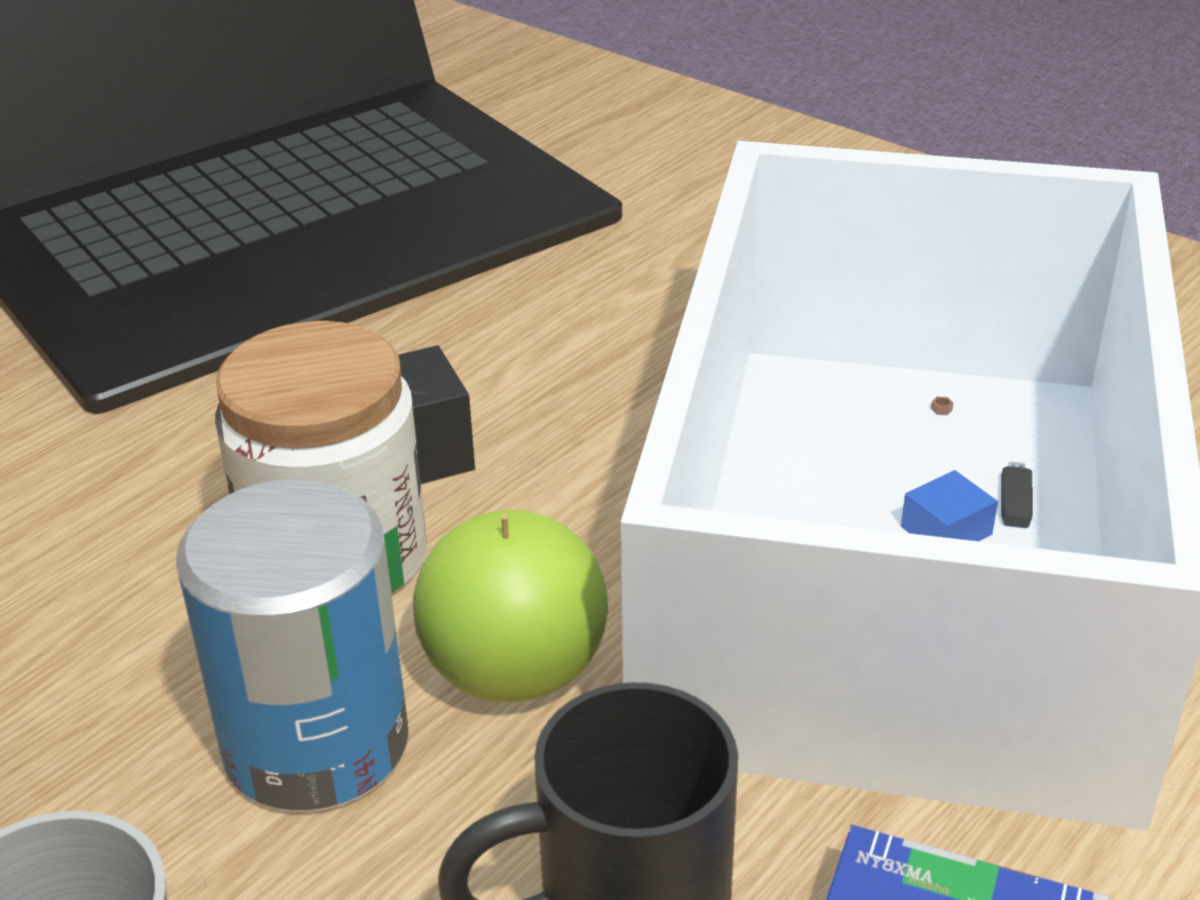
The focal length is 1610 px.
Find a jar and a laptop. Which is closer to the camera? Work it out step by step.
Jar: at (326, 424), depth ≈ 64.6 cm
Laptop: at (243, 180), depth ≈ 100.5 cm
Compare the depths: 64.6 < 100.5
Closer: jar
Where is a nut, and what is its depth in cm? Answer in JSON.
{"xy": [942, 405], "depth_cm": 81.7}
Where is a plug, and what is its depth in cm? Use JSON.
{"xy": [1016, 495], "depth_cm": 74.8}
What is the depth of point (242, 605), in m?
0.553
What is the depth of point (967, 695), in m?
0.582
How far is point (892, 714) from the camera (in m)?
0.595
